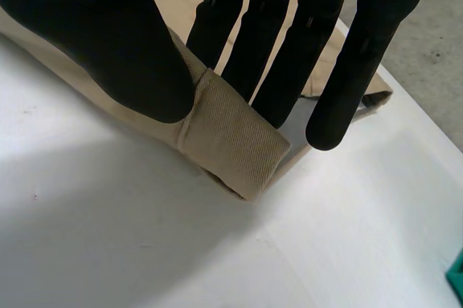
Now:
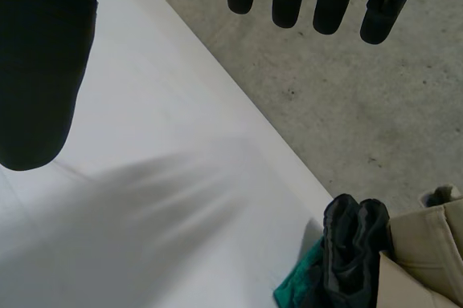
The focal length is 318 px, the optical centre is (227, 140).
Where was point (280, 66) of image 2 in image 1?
[423, 24]
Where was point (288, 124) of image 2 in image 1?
[429, 92]
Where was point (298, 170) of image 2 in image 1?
[443, 144]
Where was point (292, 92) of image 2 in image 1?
[438, 55]
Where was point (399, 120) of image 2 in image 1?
out of view
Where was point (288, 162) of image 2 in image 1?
[431, 134]
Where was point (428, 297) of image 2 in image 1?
out of view
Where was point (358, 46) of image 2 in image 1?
out of view
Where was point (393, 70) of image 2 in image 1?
out of view
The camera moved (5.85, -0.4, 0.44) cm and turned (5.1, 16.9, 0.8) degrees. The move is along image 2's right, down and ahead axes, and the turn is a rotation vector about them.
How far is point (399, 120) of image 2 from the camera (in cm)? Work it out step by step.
Same point in image 1: out of view, so can't triangulate
Depth by eye ≈ 57.6 cm
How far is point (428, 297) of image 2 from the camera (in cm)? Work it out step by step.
Same point in image 1: out of view, so can't triangulate
Depth by eye ≈ 19.2 cm
